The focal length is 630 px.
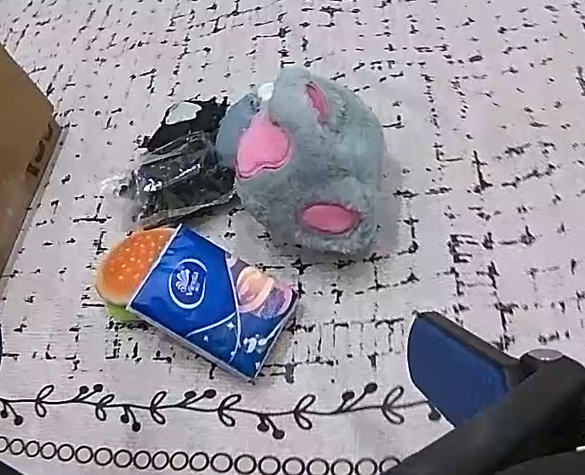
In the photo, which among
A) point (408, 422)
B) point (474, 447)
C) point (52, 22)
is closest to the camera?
point (474, 447)

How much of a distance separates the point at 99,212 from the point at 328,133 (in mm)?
177

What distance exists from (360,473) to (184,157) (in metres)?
0.207

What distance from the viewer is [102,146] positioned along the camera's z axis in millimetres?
457

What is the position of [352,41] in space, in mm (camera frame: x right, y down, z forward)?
(47, -146, 460)

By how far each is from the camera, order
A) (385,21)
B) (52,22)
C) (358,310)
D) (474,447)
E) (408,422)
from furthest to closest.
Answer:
(52,22), (385,21), (358,310), (408,422), (474,447)

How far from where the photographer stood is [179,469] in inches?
11.73

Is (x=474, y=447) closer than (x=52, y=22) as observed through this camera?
Yes

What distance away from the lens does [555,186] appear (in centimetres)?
33.7

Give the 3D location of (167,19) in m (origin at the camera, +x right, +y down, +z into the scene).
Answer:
(-0.111, -0.198, 0.546)

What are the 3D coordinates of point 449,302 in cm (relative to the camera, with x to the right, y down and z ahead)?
(8.0, 3.4, 31.4)

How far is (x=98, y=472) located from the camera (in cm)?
30.6

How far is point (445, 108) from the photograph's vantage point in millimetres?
393

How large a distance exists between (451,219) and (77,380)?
22.9 cm

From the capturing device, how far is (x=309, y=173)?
1.015 ft

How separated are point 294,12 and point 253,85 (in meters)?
0.085

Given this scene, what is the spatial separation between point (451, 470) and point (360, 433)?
0.237 metres

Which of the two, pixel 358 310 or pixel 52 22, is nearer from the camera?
pixel 358 310

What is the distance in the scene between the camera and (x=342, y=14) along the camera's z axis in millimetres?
485

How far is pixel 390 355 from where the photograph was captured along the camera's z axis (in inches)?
12.20

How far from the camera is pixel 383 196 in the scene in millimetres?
370

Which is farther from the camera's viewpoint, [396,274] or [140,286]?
[396,274]

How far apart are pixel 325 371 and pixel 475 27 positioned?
27.7 cm
